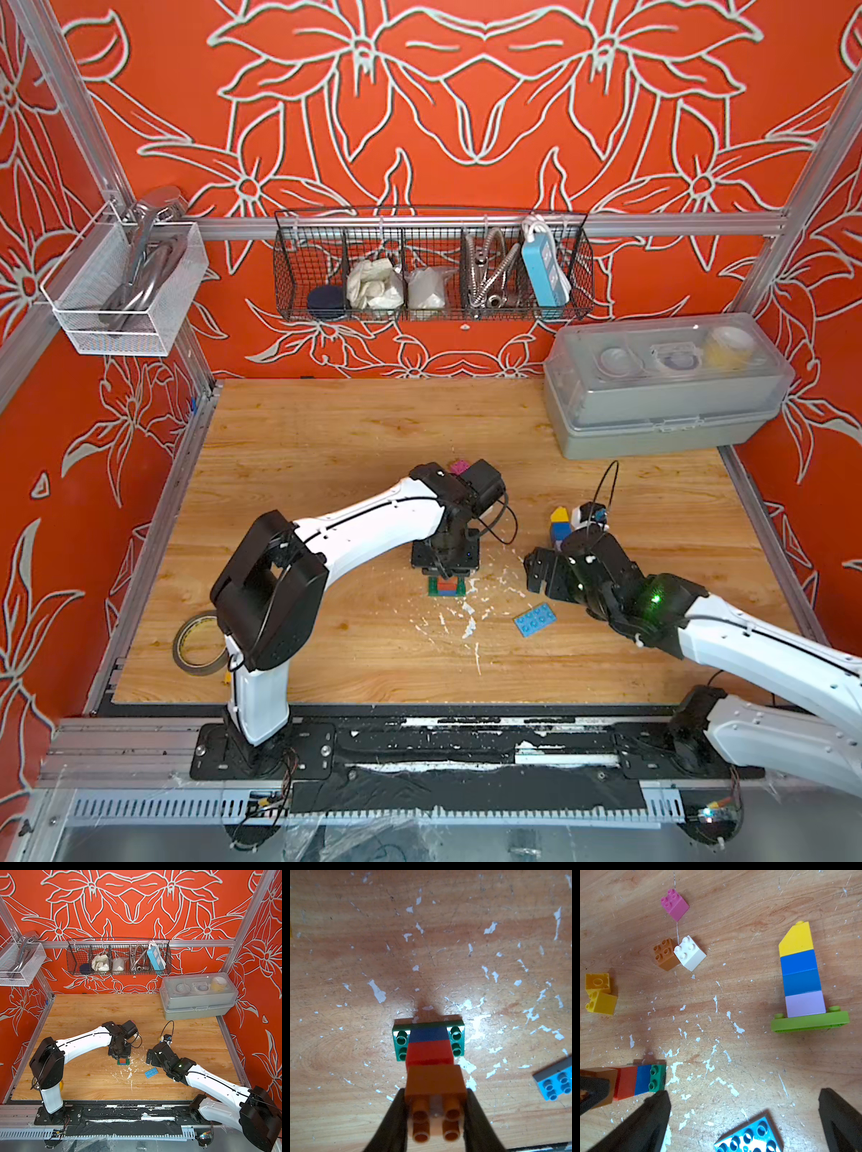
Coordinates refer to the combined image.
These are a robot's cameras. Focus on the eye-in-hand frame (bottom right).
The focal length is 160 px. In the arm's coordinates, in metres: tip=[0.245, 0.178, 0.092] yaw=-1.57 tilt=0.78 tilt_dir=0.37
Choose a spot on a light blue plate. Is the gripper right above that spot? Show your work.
Light blue plate: pixel (750, 1136)
Spot straight below the gripper: (770, 1077)
Error right in the picture ≈ -0.019 m
Error up in the picture ≈ -0.049 m
Picture right, in the arm's axes = (cos(yaw), sin(yaw)) = (cos(-1.57), sin(-1.57)) = (0.001, -1.000)
Picture up, in the arm's axes = (-sin(yaw), cos(yaw)) = (1.000, 0.001)
Move = error right × picture right + error up × picture up = -0.019 × (0.001, -1.000) + (-0.049) × (1.000, 0.001) = (-0.049, 0.019) m
Target = tip + move = (0.245, 0.178) + (-0.049, 0.019) = (0.196, 0.197) m
Distance to move = √((-0.049)² + 0.019²) = 0.053 m
Lined up (within 0.02 m)? 0.053 ≥ 0.02, so no
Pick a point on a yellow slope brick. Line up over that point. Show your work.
Yellow slope brick: pixel (796, 940)
Spot straight below the gripper: (770, 1077)
Error right in the picture ≈ 0.037 m
Error up in the picture ≈ 0.125 m
Picture right, in the arm's axes = (cos(yaw), sin(yaw)) = (cos(-1.57), sin(-1.57)) = (0.001, -1.000)
Picture up, in the arm's axes = (-sin(yaw), cos(yaw)) = (1.000, 0.001)
Move = error right × picture right + error up × picture up = 0.037 × (0.001, -1.000) + 0.125 × (1.000, 0.001) = (0.125, -0.037) m
Target = tip + move = (0.245, 0.178) + (0.125, -0.037) = (0.370, 0.141) m
Distance to move = √(0.125² + (-0.037)²) = 0.130 m
Already lined up (within 0.02 m)? 0.130 ≥ 0.02, so no
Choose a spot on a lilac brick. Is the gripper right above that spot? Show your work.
Lilac brick: pixel (805, 1003)
Spot straight below the gripper: (770, 1077)
Error right in the picture ≈ 0.040 m
Error up in the picture ≈ 0.065 m
Picture right, in the arm's axes = (cos(yaw), sin(yaw)) = (cos(-1.57), sin(-1.57)) = (0.001, -1.000)
Picture up, in the arm's axes = (-sin(yaw), cos(yaw)) = (1.000, 0.001)
Move = error right × picture right + error up × picture up = 0.040 × (0.001, -1.000) + 0.065 × (1.000, 0.001) = (0.065, -0.040) m
Target = tip + move = (0.245, 0.178) + (0.065, -0.040) = (0.310, 0.138) m
Distance to move = √(0.065² + (-0.040)²) = 0.076 m
Lined up (within 0.02 m)? 0.076 ≥ 0.02, so no
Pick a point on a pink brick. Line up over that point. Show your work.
Pink brick: pixel (674, 904)
Spot straight below the gripper: (770, 1077)
Error right in the picture ≈ -0.139 m
Error up in the picture ≈ 0.233 m
Picture right, in the arm's axes = (cos(yaw), sin(yaw)) = (cos(-1.57), sin(-1.57)) = (0.001, -1.000)
Picture up, in the arm's axes = (-sin(yaw), cos(yaw)) = (1.000, 0.001)
Move = error right × picture right + error up × picture up = -0.139 × (0.001, -1.000) + 0.233 × (1.000, 0.001) = (0.233, 0.139) m
Target = tip + move = (0.245, 0.178) + (0.233, 0.139) = (0.478, 0.317) m
Distance to move = √(0.233² + 0.139²) = 0.271 m
Already lined up (within 0.02 m)? 0.271 ≥ 0.02, so no
